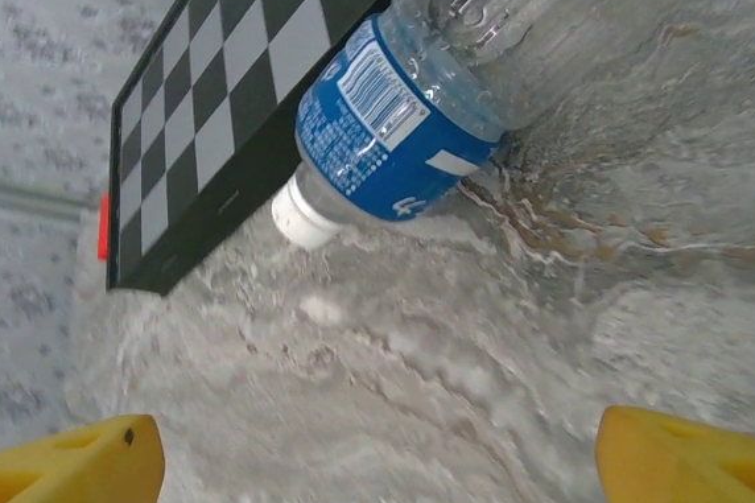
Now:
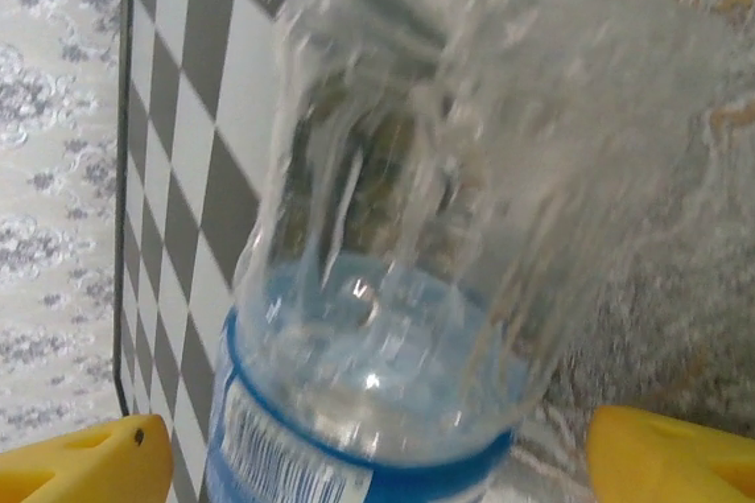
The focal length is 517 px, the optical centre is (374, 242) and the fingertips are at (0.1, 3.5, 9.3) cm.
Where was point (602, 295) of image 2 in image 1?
[567, 108]
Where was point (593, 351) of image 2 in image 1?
[545, 139]
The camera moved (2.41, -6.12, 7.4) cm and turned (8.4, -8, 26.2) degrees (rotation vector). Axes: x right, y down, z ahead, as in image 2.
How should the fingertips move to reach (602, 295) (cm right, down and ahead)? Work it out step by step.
Match in image 1: (567, 108)
Lens distortion: small
Without the rotation = (567, 108) rotated by (-8.4, 8, -26.2) degrees = (577, 91)
Disparity in y = 91 − 295 = -204 px
Pixels from centre = 91 − 242 = -151 px
Depth = (focal length × move down − pixels from centre × move ahead) / disparity = (517 × (-6.12) − (-151) × 7.4) / (-204) = (-3164.04 − (-1117.4)) / (-204) = -2046.64 / (-204) = 10.0 cm
Right of the camera = (x − centre x) × depth / focal length = (602 − 374) × 10.0 / 517 = 4.4 cm
Down from the camera = (y − centre y) × depth / focal length = (295 − 242) × 10.0 / 517 = 1.0 cm
From the fingertips = (right, down, depth) − fingertips = (4.4, 1.0, 10.0) − (0.1, 3.5, 9.3) = (4.3, -2.5, 0.7) cm
If I closed now, would that point be between the fingertips? no
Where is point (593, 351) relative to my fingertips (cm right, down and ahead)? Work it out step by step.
Match in image 1: (545, 139)
Lens distortion: small
Without the rotation = (545, 139) rotated by (-8.4, 8, -26.2) degrees = (572, 128)
Disparity in y = 128 − 351 = -223 px
Pixels from centre = 128 − 242 = -114 px
Depth = (focal length × move down − pixels from centre × move ahead) / disparity = (517 × (-6.12) − (-114) × 7.4) / (-223) = (-3164.04 − (-843.6)) / (-223) = -2320.44 / (-223) = 10.4 cm
Right of the camera = (x − centre x) × depth / focal length = (593 − 374) × 10.4 / 517 = 4.4 cm
Down from the camera = (y − centre y) × depth / focal length = (351 − 242) × 10.4 / 517 = 2.2 cm
From the fingertips = (right, down, depth) − fingertips = (4.4, 2.2, 10.4) − (0.1, 3.5, 9.3) = (4.3, -1.3, 1.1) cm
If I closed now, would that point be between the fingertips? no
